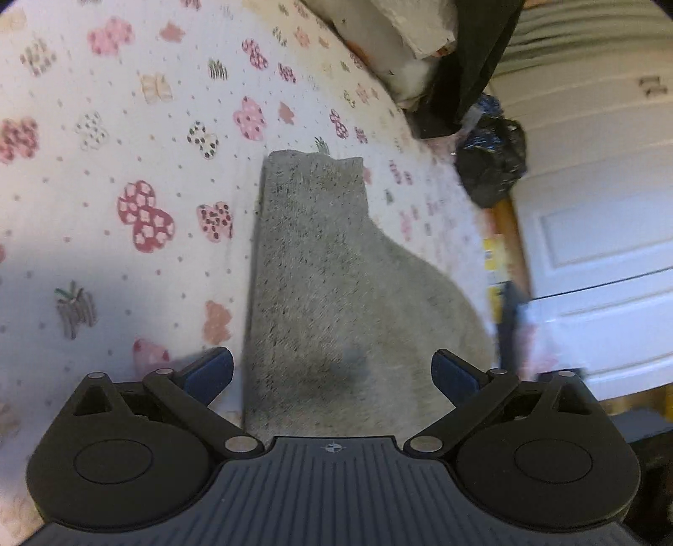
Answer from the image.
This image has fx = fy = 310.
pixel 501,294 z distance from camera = 69.7 cm
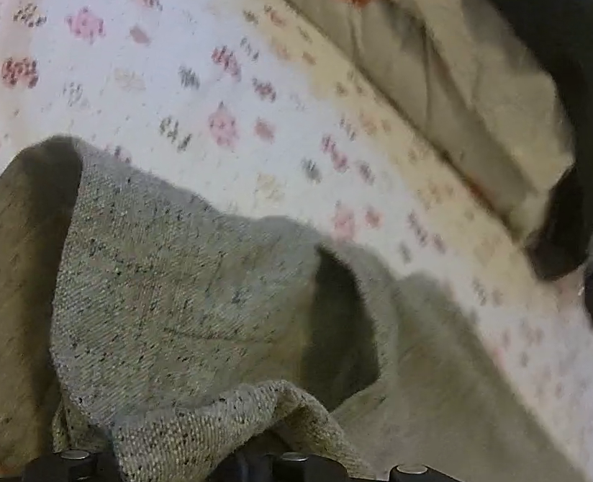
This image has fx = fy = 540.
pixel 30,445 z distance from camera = 13.7 cm
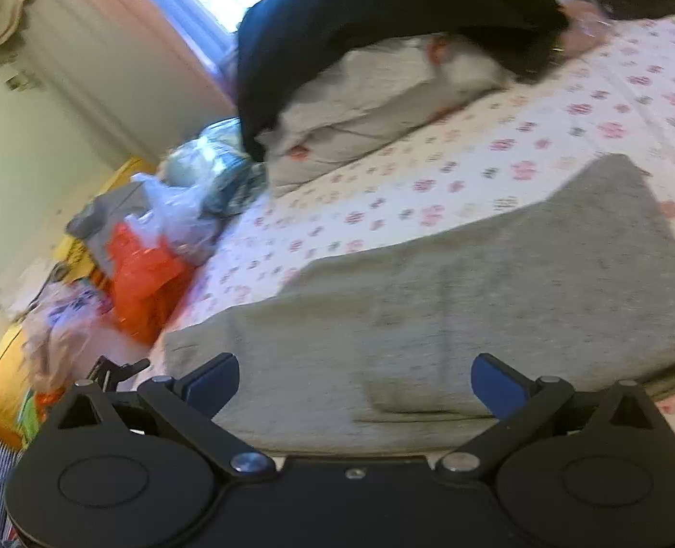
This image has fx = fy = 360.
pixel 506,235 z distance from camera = 25.5 cm
